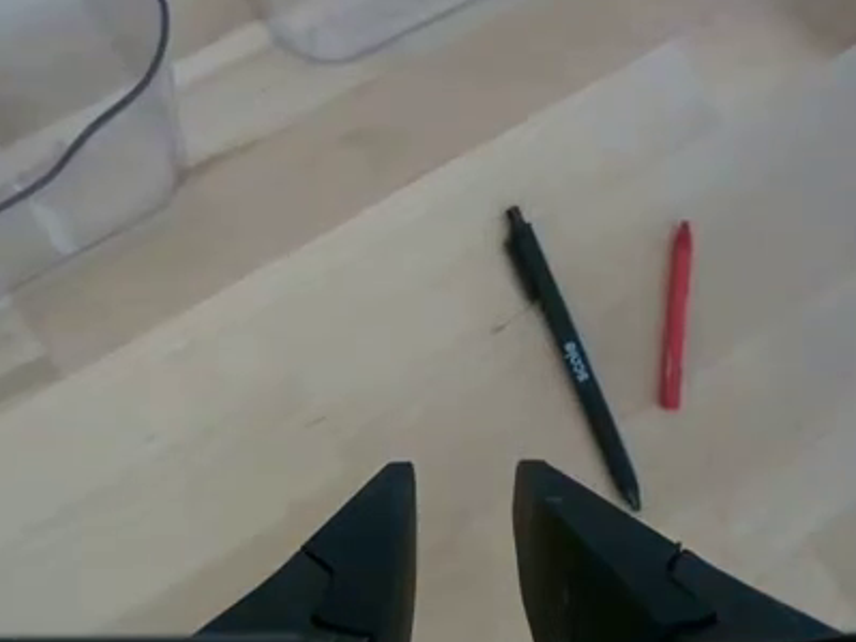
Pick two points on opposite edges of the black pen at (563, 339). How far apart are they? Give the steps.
Actual size ≈ 14.4 cm
Edges: (508, 214), (637, 509)
Size in the image = √((637 - 508)² + (509 - 214)²) = 322 px
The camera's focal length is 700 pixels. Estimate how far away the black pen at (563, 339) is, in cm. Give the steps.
Depth = focal length × actual size / size in the image = 700 × 14.4 / 322 = 31.3 cm
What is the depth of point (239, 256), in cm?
29.6
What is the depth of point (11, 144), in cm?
28.4
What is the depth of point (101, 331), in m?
0.286
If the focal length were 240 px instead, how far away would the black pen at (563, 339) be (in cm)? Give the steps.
Depth = focal length × actual size / size in the image = 240 × 14.4 / 322 = 10.7 cm
